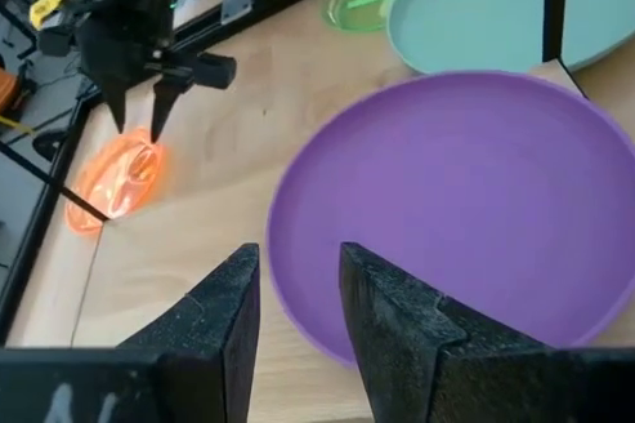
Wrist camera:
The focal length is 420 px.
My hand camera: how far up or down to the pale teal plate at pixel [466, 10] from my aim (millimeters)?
85 mm up
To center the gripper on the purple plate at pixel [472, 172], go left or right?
Right
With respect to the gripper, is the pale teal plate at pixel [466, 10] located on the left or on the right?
Right
